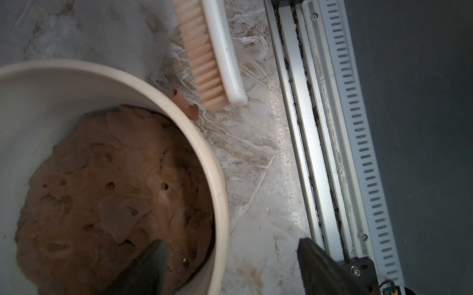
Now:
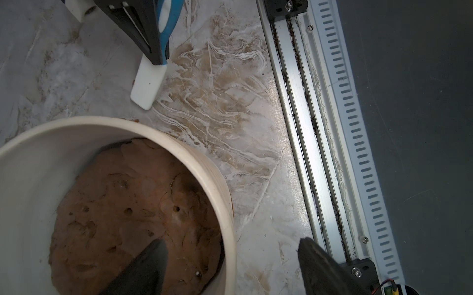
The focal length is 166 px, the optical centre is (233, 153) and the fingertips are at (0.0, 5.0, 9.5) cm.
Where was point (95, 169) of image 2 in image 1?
[76, 137]
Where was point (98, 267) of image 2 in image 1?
[72, 247]
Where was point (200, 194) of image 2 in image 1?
[192, 170]
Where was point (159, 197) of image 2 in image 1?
[146, 172]
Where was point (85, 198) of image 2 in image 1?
[62, 169]
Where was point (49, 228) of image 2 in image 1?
[19, 201]
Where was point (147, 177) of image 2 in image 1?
[133, 148]
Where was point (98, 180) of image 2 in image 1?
[79, 149]
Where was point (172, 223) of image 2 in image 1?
[159, 202]
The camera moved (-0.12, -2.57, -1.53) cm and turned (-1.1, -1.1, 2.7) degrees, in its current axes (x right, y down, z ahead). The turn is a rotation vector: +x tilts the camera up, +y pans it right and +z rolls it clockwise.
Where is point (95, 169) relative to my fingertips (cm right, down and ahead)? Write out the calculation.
Same point in image 1: (76, 137)
Lens distortion: small, but non-square pixels can throw off triangulation
Estimated depth ≈ 17.3 cm
Right of the camera = (x − centre x) × depth / focal length = (95 − 233) × 17.3 / 166 = -14.4 cm
Down from the camera = (y − centre y) × depth / focal length = (169 − 153) × 17.3 / 166 = 1.7 cm
From the fingertips = (right, down, depth) − fingertips = (-14.4, 1.7, 17.3) − (0.0, 5.0, 9.5) = (-14.4, -3.3, 7.8) cm
Is that point where the fingertips would close? no
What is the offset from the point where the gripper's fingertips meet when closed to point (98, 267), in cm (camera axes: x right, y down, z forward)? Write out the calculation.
Same point in image 1: (72, 247)
Lens distortion: small, but non-square pixels can throw off triangulation
Estimated depth ≈ 16.7 cm
Right of the camera ≈ -13.6 cm
Down from the camera ≈ 10.8 cm
From the fingertips = (right, down, depth) − fingertips = (-13.6, 10.8, 16.7) − (0.0, 5.0, 9.5) = (-13.6, 5.8, 7.2) cm
Is that point where the fingertips would close? no
